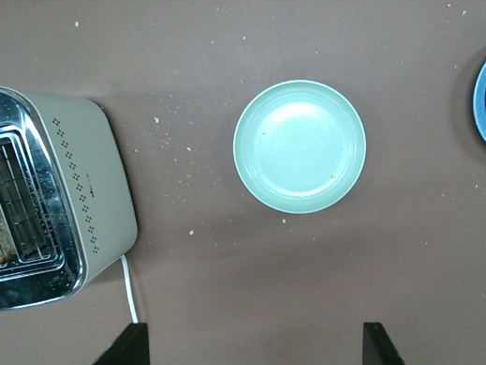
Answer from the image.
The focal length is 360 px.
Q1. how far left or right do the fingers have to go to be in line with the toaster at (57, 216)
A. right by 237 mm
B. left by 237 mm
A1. B

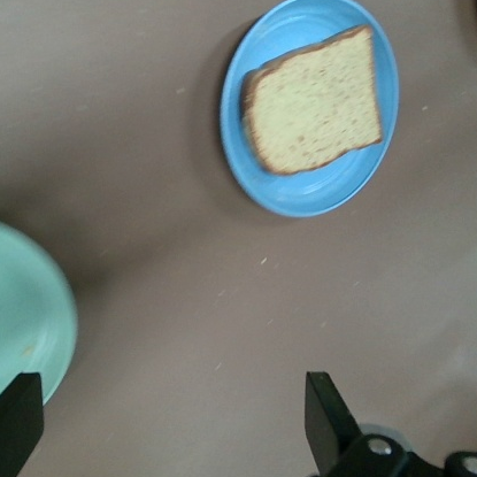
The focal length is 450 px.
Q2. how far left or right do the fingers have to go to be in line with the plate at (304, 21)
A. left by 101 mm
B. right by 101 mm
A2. B

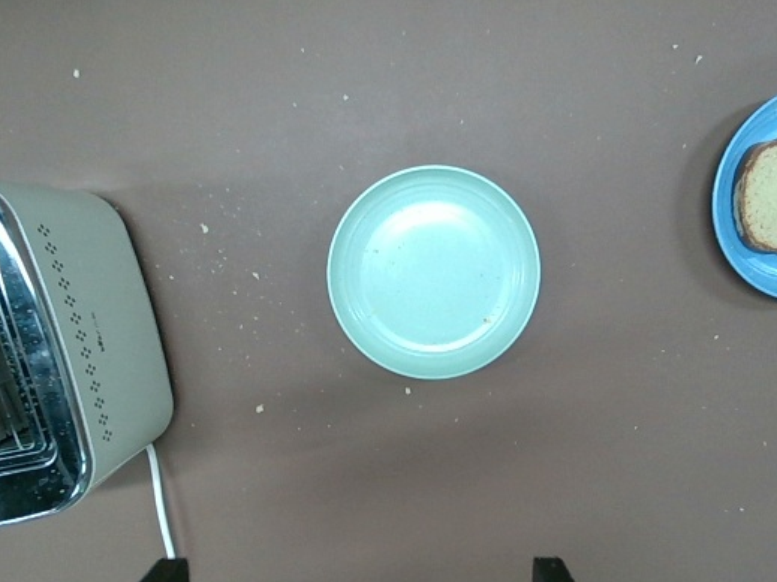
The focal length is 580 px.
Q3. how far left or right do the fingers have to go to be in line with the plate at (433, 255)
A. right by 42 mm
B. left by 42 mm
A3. A

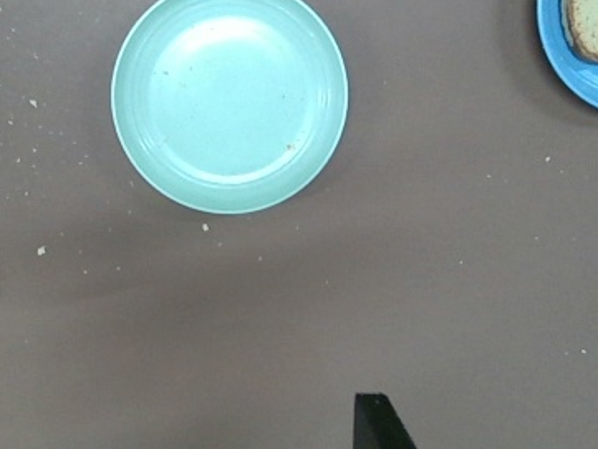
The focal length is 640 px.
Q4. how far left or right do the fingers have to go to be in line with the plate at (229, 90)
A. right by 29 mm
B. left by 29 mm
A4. A

